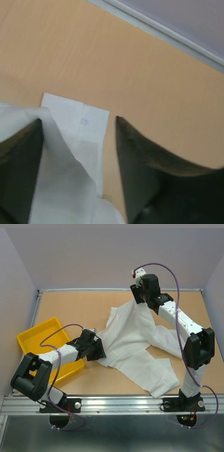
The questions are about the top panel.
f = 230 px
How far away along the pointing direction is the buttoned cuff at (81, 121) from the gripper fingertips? About 119 millimeters.
